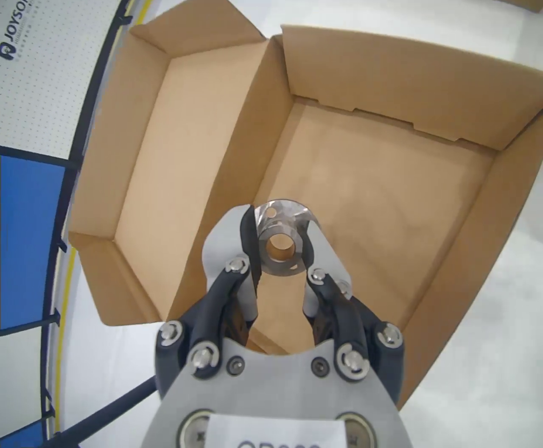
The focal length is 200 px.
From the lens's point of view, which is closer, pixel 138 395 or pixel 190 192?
pixel 190 192

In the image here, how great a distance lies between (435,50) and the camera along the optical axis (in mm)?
128

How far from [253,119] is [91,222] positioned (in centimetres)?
29.9

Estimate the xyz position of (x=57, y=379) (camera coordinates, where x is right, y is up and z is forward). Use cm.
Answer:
(-182.7, -133.8, 155.9)

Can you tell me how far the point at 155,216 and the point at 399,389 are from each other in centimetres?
27.8

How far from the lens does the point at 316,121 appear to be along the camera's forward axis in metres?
0.221

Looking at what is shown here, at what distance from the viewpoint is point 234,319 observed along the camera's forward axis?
0.084 m

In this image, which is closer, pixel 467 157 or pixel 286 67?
pixel 467 157

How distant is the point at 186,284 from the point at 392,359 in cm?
20.0

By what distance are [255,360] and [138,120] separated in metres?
0.371

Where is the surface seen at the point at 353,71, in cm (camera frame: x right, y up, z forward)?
(7.8, 14.0, 17.8)

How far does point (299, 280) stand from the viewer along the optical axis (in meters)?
0.227

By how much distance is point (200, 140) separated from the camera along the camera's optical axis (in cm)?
21.8

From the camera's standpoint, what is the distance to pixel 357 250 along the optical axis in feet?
0.667

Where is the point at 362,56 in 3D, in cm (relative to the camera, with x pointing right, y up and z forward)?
(8.0, 14.2, 16.2)

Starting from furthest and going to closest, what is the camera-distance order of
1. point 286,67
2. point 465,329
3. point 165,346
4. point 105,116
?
point 105,116 > point 286,67 > point 465,329 > point 165,346

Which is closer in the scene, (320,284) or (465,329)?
(320,284)

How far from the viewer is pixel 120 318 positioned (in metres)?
0.189

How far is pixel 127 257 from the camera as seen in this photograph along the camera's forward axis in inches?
11.08

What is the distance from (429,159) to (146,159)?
0.342 m

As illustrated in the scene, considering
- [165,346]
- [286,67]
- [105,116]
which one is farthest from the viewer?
[105,116]

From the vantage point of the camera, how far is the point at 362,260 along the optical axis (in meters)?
0.201

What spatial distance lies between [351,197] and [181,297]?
8.23 inches
